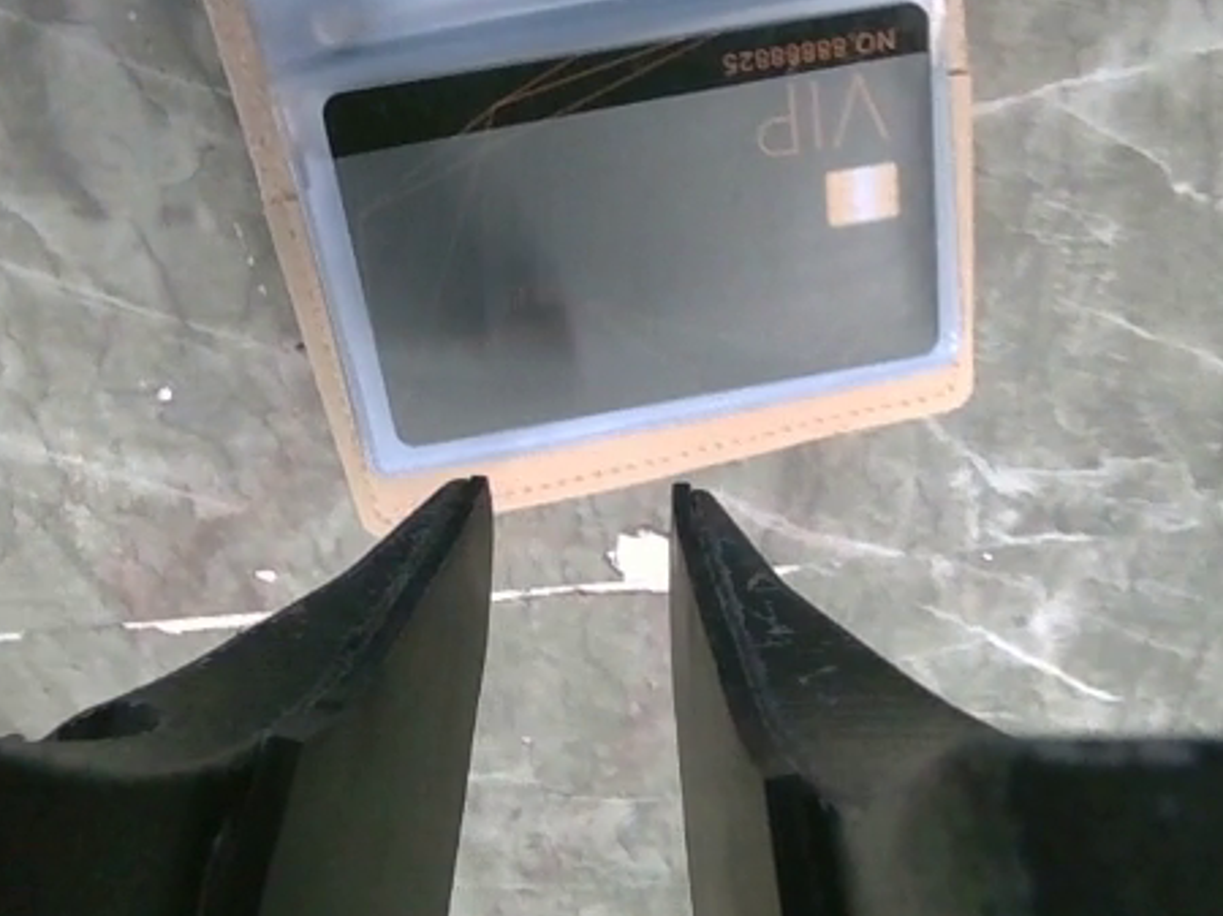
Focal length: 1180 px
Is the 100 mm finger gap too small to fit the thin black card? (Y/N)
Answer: N
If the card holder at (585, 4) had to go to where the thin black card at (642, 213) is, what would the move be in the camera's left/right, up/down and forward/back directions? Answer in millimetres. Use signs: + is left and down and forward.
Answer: -8, 27, 13
